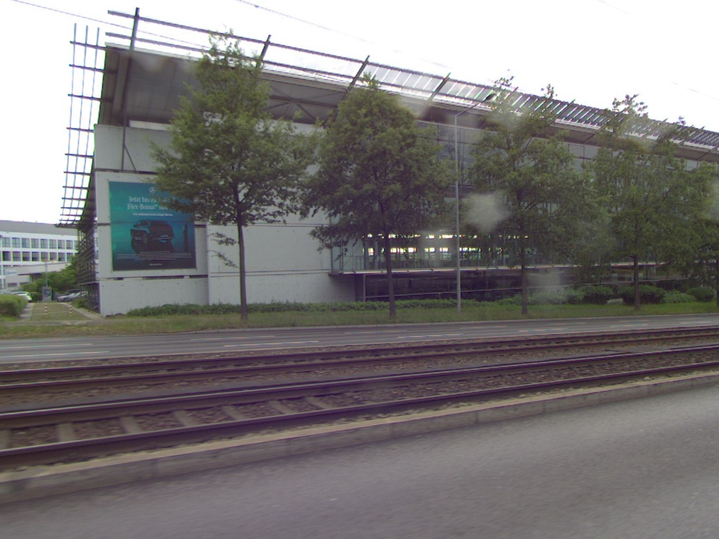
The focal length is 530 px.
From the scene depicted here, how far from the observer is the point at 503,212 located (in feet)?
98.0

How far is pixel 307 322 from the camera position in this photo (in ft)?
77.7

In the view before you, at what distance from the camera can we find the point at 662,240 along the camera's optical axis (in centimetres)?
3424

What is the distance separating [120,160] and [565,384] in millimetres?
35856

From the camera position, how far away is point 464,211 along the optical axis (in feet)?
108

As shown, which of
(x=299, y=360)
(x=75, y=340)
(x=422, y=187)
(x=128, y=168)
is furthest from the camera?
(x=128, y=168)

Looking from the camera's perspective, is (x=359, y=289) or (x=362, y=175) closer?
(x=362, y=175)

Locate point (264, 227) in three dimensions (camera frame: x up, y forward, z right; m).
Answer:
(3.12, 40.32, -7.33)

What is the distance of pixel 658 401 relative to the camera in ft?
22.0

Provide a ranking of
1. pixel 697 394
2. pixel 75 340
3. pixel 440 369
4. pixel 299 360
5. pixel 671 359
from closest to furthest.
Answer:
pixel 697 394 → pixel 440 369 → pixel 299 360 → pixel 671 359 → pixel 75 340

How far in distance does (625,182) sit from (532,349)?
31.5 metres

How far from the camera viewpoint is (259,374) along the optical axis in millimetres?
8852

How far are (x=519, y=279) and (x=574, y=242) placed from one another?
13.7 ft

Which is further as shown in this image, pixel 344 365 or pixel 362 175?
pixel 362 175

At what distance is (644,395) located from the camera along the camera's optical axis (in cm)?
713

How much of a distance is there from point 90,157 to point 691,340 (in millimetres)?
40895

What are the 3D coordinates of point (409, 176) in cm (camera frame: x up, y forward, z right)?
(416, 2481, 230)

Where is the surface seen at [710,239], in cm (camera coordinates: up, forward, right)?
(232, 4437, 2865)

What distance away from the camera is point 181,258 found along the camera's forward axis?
38.2 metres

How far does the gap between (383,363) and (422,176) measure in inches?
639

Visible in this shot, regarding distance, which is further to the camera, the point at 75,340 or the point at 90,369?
the point at 75,340

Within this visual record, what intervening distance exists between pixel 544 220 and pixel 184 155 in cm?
2401

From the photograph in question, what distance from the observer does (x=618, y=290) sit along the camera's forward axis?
51.7m
